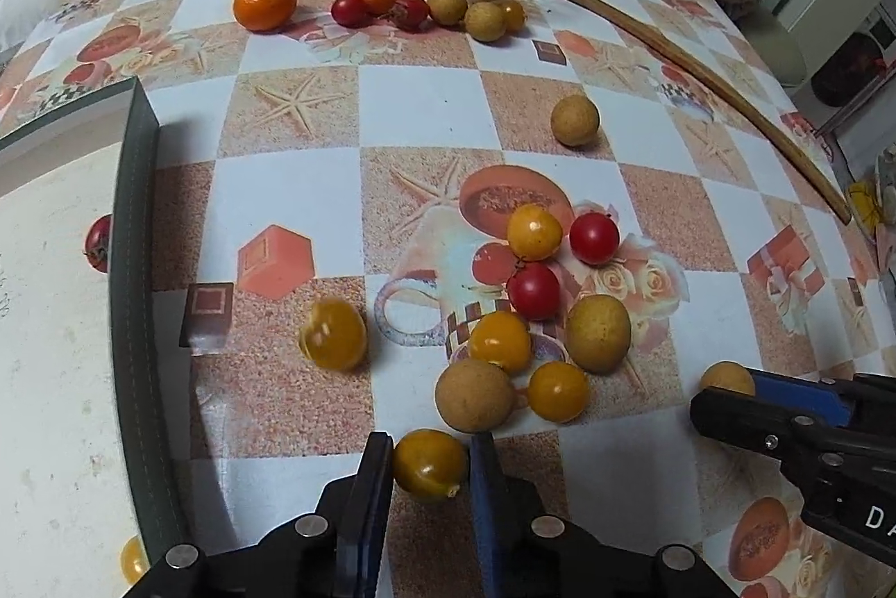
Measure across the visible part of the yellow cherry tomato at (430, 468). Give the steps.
True size ≈ 2.1 cm
Endpoints: (430, 429), (430, 502)
Apparent size = 502 - 429 = 73 px
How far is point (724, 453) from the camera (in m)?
0.159
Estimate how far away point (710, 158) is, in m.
0.221
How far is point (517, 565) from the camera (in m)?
0.073
